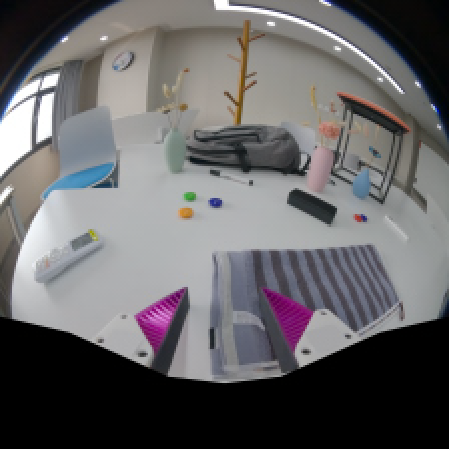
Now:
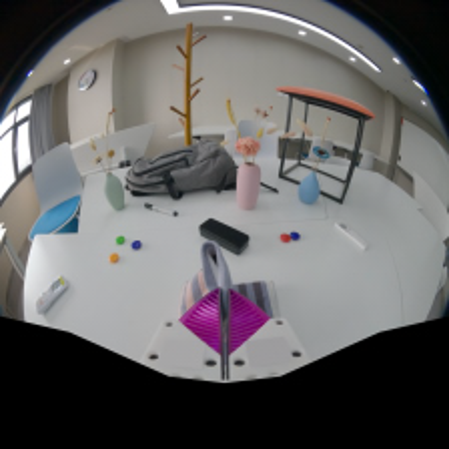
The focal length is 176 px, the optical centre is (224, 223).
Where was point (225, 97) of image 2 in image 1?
[261, 100]
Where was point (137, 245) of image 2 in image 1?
[215, 203]
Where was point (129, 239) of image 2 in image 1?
[202, 197]
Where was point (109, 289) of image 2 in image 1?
[184, 247]
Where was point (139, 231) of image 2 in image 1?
[213, 191]
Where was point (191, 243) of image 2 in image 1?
[280, 209]
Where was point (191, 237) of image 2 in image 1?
[277, 205]
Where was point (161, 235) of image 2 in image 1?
[242, 198]
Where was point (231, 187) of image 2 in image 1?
[296, 172]
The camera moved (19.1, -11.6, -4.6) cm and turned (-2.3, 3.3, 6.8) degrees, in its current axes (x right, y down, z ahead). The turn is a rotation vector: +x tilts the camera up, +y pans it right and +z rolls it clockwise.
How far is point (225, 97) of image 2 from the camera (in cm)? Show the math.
Match in image 1: (261, 100)
Lens distortion: too large to triangulate
Depth by eye ≈ 208.4 cm
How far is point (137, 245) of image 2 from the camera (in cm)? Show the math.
Match in image 1: (215, 203)
Lens distortion: too large to triangulate
Depth by eye ≈ 42.7 cm
